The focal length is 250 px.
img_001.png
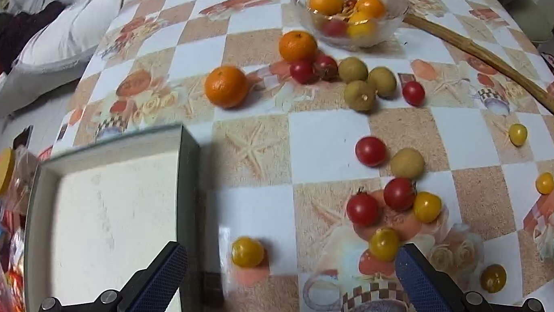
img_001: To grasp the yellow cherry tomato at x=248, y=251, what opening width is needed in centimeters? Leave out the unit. 2.2
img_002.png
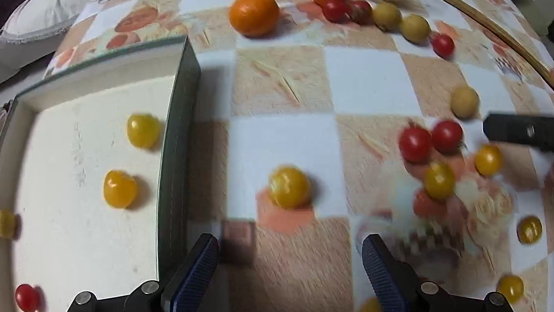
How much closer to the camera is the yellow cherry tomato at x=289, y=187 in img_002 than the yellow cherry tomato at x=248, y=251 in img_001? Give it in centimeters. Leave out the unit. 3.0
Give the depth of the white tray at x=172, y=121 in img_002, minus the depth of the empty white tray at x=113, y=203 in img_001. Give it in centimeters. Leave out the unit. -6.7
